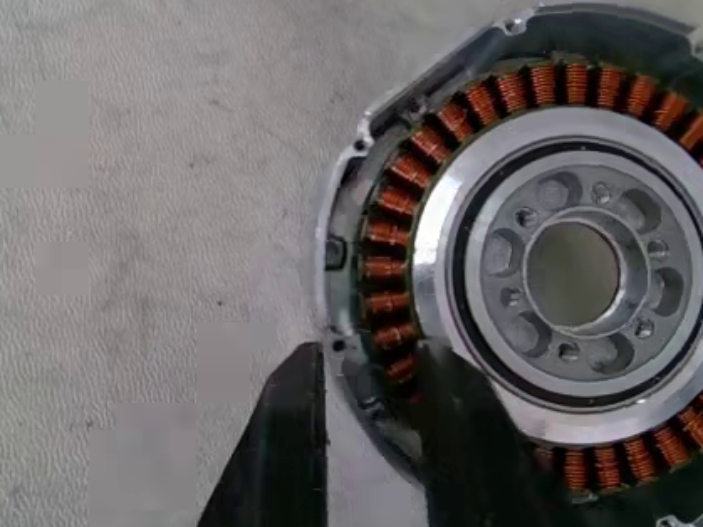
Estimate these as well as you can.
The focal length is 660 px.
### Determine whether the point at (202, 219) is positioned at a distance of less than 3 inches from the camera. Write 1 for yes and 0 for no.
0

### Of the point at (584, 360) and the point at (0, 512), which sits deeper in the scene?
point at (584, 360)

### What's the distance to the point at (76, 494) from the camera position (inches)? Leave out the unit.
3.9

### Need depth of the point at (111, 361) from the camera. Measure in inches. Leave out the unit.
4.3

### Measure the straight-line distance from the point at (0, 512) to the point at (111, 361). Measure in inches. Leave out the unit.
1.1

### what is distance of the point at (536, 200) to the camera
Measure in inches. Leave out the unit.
4.4

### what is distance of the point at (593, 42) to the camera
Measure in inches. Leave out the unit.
4.4

